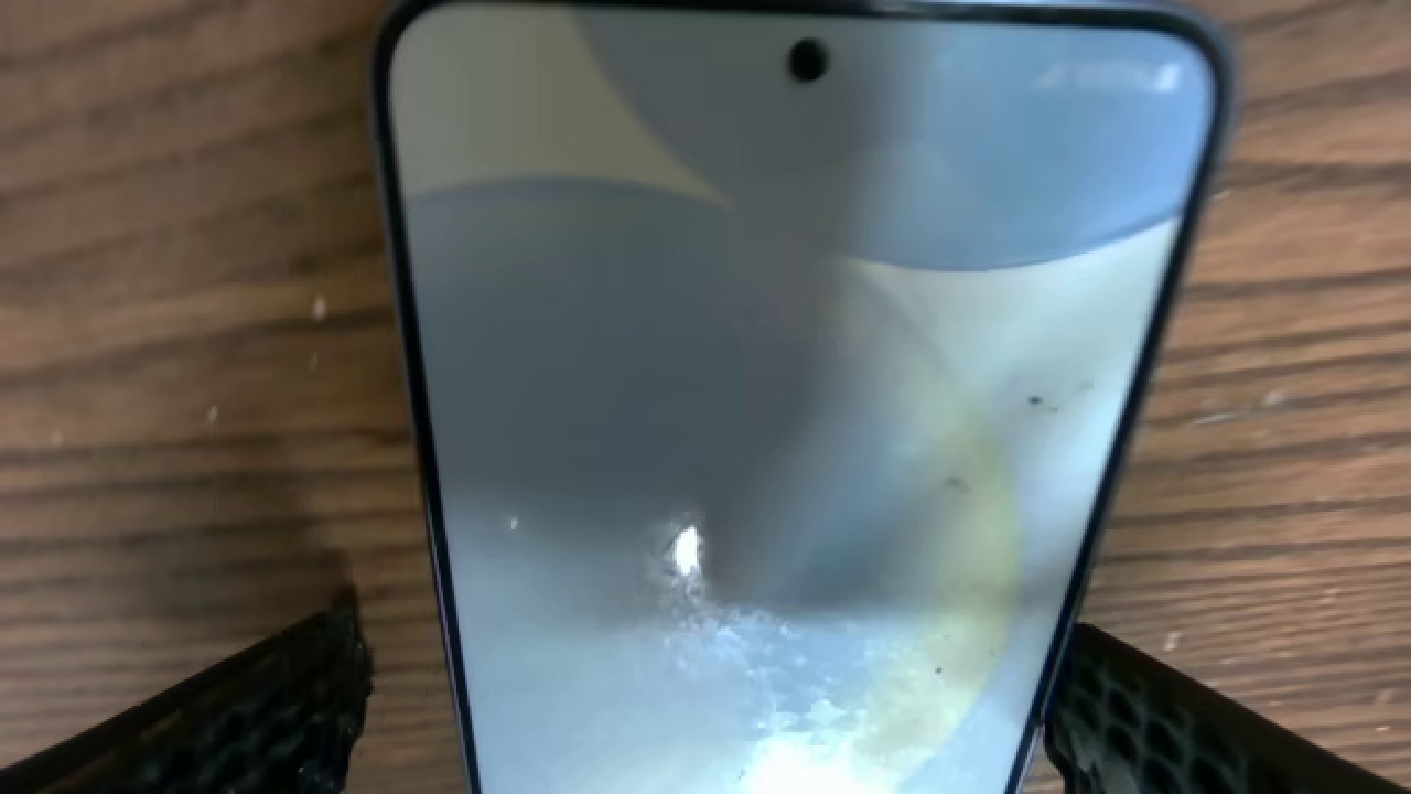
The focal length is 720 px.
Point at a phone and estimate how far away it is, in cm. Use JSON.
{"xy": [790, 230], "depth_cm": 6.9}
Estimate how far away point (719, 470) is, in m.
0.080
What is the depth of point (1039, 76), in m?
0.065
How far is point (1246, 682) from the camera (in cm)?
10.2
